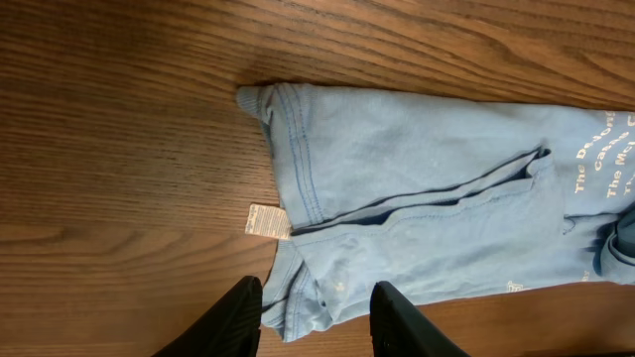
tcp to the corner fabric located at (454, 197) along the approach axis, how far
[centimetres]
Answer:
~12.3 cm.
Compared with the jaws, is the corner fabric on the left or the right?
Answer:
Right.
